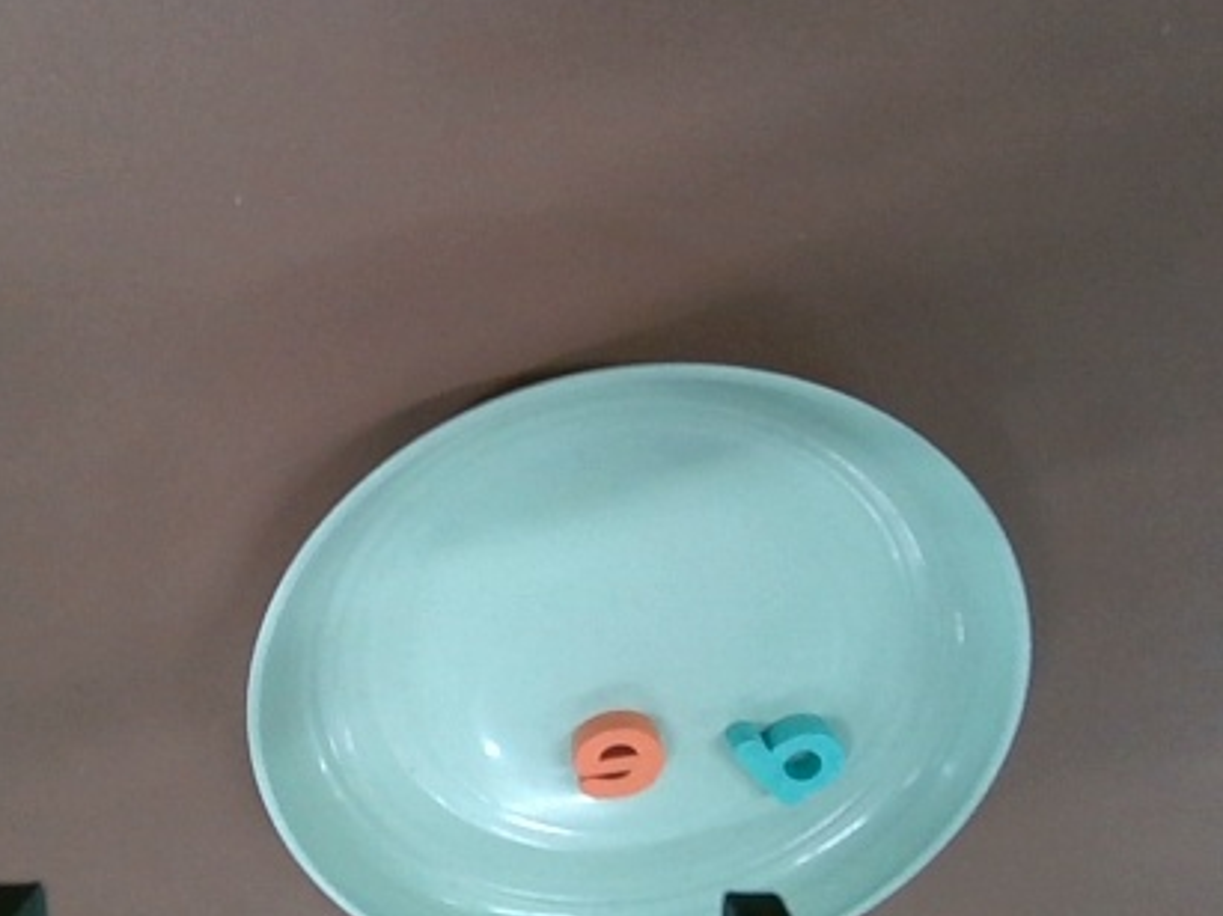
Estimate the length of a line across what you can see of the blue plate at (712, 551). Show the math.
Real size ≈ 19.4 cm
Edge pixels: (251, 678), (1025, 678)
Size in the image = 1025 - 251 = 774 px
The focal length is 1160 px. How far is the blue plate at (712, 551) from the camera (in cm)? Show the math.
Distance from the camera = focal length · real size / size in the image = 1160 · 19.4 / 774 = 29.1 cm
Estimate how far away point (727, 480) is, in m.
0.283
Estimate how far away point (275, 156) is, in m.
0.247
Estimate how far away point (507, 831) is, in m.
0.335
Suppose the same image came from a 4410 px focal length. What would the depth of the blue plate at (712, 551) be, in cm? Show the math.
Distance from the camera = focal length · real size / size in the image = 4410 · 19.4 / 774 = 110.5 cm
